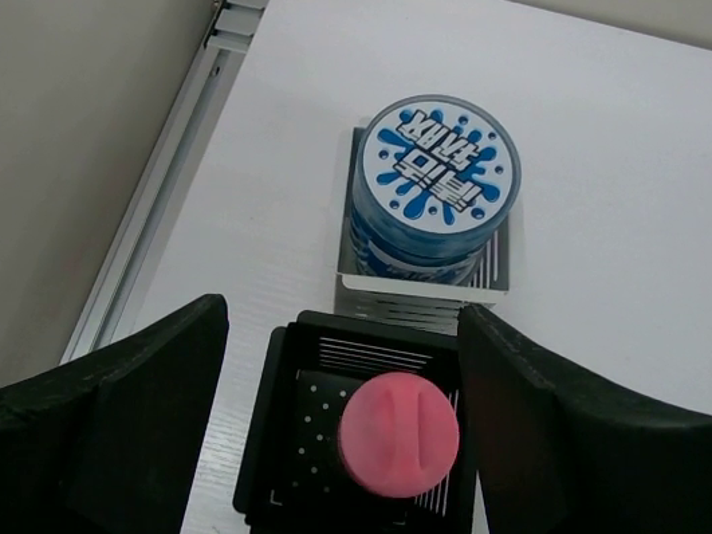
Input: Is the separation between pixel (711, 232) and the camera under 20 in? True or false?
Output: True.
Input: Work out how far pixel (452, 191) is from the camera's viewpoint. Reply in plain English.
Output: Roughly 7.8 in from the viewpoint.
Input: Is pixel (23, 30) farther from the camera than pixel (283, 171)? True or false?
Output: False.
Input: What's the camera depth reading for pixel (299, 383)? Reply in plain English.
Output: Somewhere near 11.9 in.
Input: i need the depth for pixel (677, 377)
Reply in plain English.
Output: Depth: 12.6 in.
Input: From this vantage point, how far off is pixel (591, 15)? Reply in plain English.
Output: Estimated at 16.7 in.
